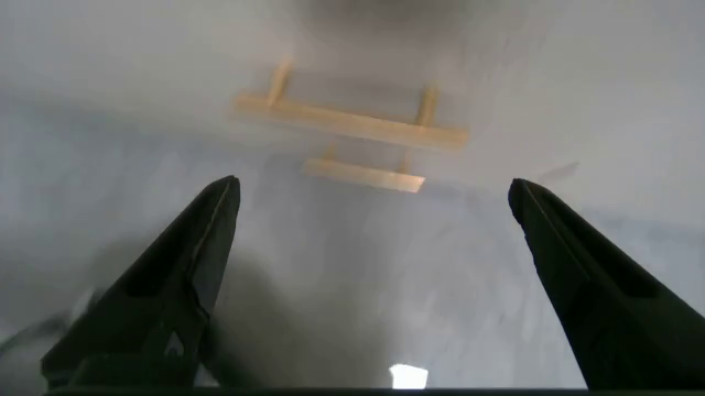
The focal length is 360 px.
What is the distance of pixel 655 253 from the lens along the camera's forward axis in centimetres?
56.5

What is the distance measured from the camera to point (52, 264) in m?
0.69

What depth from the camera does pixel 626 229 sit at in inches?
22.43

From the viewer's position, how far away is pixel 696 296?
1.802 ft

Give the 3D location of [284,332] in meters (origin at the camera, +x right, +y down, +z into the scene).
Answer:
(-0.113, 0.232, 0.615)

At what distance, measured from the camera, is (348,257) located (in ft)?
2.01

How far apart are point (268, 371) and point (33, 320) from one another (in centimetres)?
46.4

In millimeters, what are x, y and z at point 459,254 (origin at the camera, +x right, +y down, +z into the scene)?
(181, 95, 597)

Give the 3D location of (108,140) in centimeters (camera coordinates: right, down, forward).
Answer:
(-47.6, -11.4, 70.2)

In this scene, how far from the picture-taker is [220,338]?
635 millimetres

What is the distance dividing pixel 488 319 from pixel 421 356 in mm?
129

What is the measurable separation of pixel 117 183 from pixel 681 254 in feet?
3.23

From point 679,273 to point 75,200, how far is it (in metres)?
1.07

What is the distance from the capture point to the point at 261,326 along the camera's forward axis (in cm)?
62.8

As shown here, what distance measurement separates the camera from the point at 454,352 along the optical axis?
1.970 ft

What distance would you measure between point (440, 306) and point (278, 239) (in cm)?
29.7

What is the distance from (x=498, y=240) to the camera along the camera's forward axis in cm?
59.4

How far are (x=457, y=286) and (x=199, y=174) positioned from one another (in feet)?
1.64
